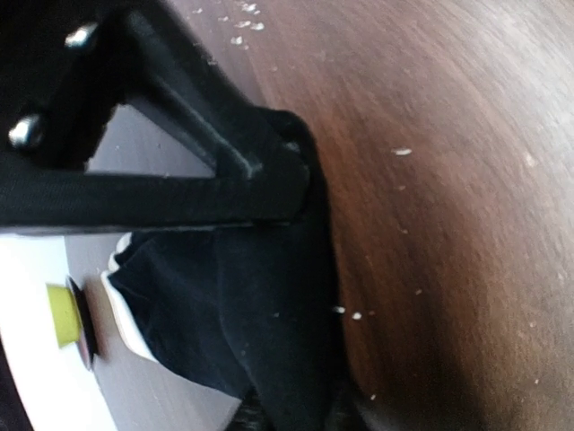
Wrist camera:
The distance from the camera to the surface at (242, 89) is 11.6cm.
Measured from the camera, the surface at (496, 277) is 6.2cm away.
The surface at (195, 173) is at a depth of 14.0cm.
